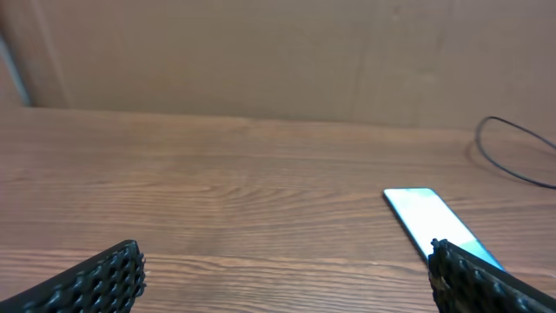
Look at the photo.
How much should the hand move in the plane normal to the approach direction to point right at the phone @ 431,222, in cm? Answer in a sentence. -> In gripper coordinates, pointing the fingers straight at the phone @ 431,222 calls for a shift of 19.0 centimeters to the right and 15.4 centimeters down.
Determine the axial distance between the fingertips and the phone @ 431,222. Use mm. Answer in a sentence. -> The gripper's remaining advance to be level with the phone @ 431,222 is 207 millimeters.
